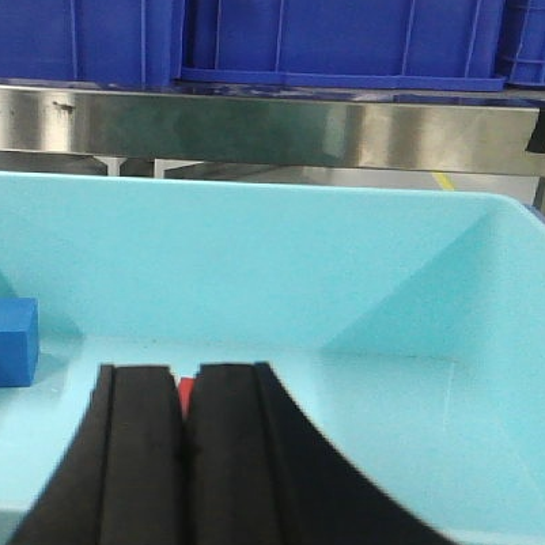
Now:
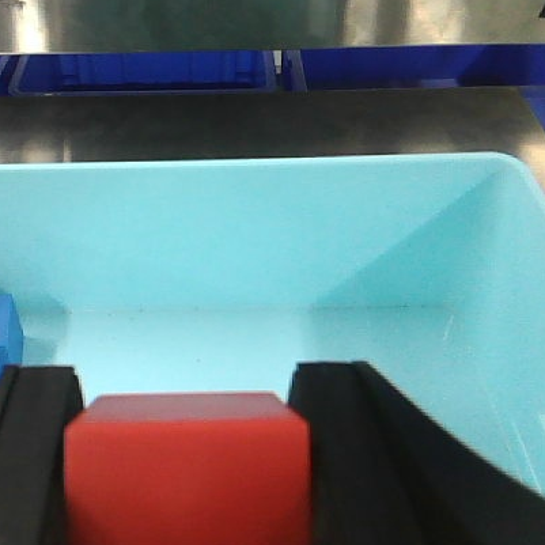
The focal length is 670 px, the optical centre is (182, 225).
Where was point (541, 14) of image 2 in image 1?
[527, 148]
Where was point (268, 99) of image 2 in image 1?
hidden
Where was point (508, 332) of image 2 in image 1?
[514, 353]
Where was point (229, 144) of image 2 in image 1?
hidden
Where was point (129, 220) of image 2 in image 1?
[153, 239]
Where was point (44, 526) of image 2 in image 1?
on the gripper
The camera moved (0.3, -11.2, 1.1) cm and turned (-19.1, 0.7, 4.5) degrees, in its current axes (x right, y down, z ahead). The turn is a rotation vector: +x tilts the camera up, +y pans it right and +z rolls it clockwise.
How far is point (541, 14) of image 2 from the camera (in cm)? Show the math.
Same point in image 1: (527, 148)
Lens distortion: small
Corrected for the turn = (527, 148) rotated by (19.1, -0.7, -4.5) degrees = (536, -126)
Shift in y = -126 - 14 = -140 px
Pixels from centre = -126 - 225 = -351 px
Depth = (focal length × move down - pixels from centre × move ahead) / shift = (670 × (-11.2) - (-351) × 1.1) / (-140) = (-7504 - (-386.1)) / (-140) = -7117.9 / (-140) = 50.8 cm
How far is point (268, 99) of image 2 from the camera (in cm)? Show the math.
Same point in image 1: hidden, so can't triangulate
Estimated depth ≈ 54.9 cm
